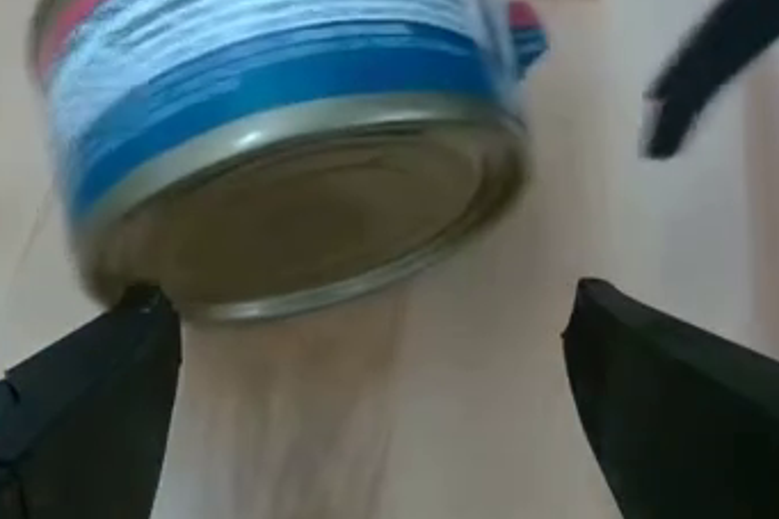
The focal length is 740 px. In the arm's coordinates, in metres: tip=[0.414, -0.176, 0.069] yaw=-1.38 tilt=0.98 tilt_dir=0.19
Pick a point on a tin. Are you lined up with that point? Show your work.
Tin: pixel (284, 83)
Going straight down, the gripper lands at: (354, 433)
Offset right in the picture ≈ -0.012 m
Offset up in the picture ≈ 0.019 m
Picture right, in the arm's axes = (cos(yaw), sin(yaw)) = (cos(-1.38), sin(-1.38)) = (0.190, -0.982)
Picture up, in the arm's axes = (-sin(yaw), cos(yaw)) = (0.982, 0.190)
Move = offset right × picture right + offset up × picture up = -0.012 × (0.190, -0.982) + 0.019 × (0.982, 0.190) = (0.016, 0.015) m
Target = tip + move = (0.414, -0.176) + (0.016, 0.015) = (0.430, -0.161) m
Length of the move = √(0.016² + 0.015²) = 0.022 m
Lined up (within 0.02 m)? 0.022 ≥ 0.02, so no
